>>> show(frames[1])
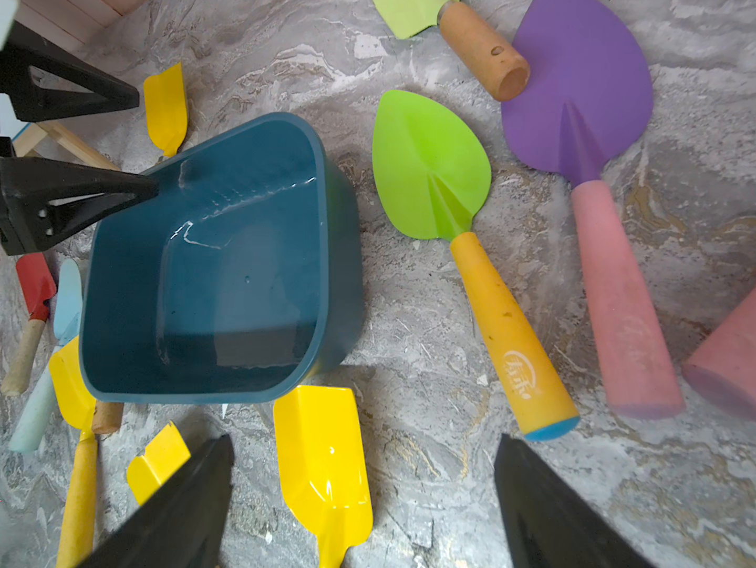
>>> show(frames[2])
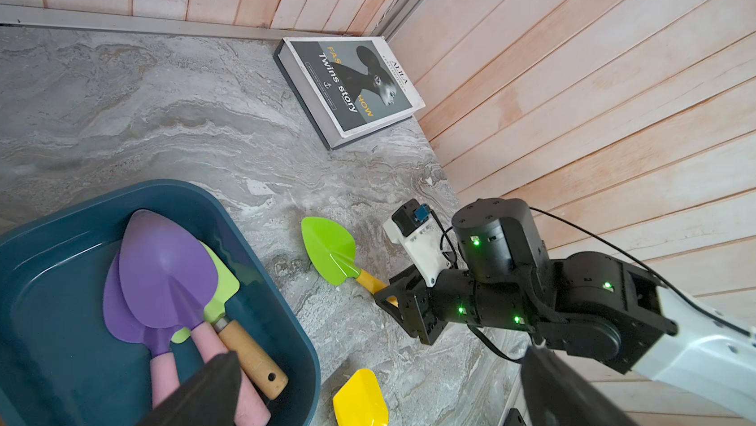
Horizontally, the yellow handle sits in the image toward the left.
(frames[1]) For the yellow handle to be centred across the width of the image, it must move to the left.
